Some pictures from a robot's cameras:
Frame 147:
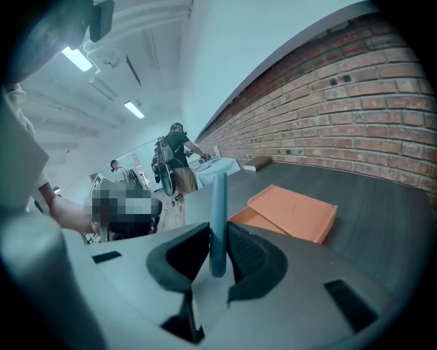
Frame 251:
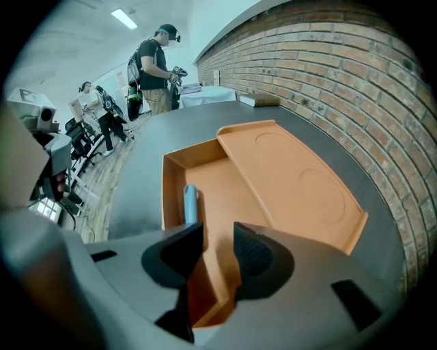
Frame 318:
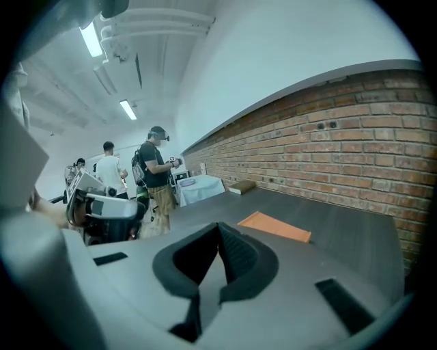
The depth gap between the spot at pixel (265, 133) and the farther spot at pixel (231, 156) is 46 cm.
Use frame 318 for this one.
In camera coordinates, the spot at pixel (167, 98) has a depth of 247 cm.
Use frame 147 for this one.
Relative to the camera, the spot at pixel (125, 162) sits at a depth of 355 cm.
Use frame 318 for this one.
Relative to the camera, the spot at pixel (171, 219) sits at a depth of 62 cm.
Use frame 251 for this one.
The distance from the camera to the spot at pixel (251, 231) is 7 cm.
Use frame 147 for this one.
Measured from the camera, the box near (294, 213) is 23 cm away.
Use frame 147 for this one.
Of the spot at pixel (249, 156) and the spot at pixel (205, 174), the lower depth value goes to the spot at pixel (249, 156).
